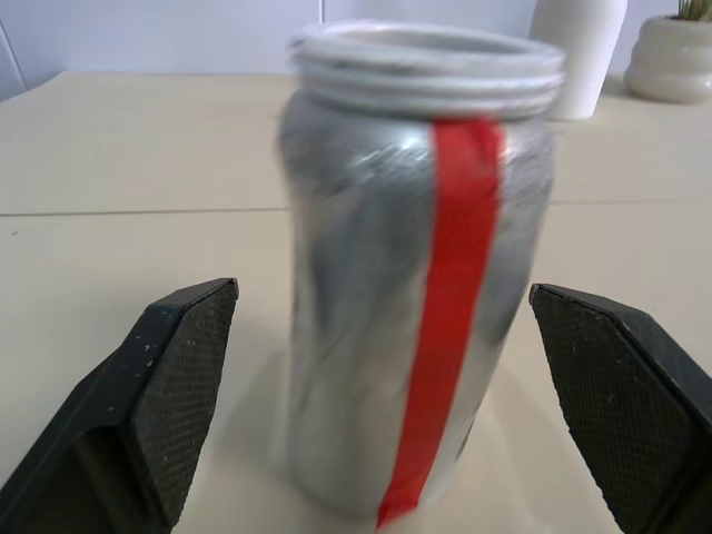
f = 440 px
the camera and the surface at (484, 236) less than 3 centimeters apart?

no

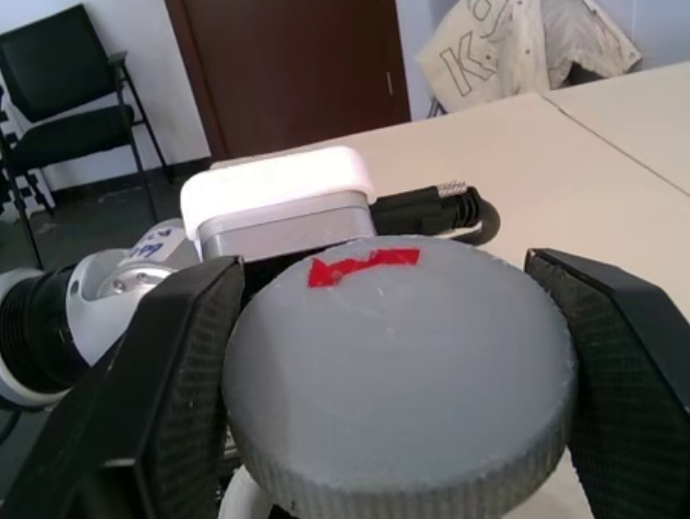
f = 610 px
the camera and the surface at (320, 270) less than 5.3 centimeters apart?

no

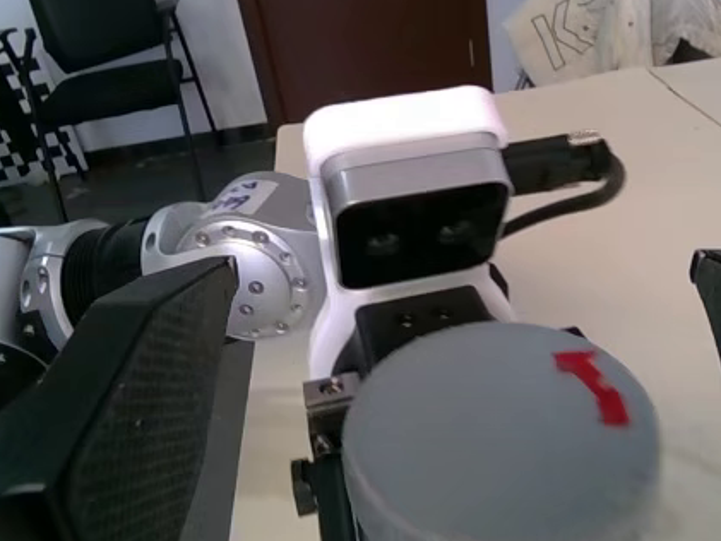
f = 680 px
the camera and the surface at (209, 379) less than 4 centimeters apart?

no

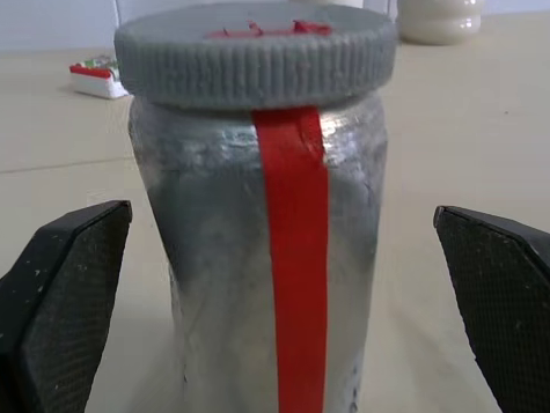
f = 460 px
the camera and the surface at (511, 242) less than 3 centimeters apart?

no

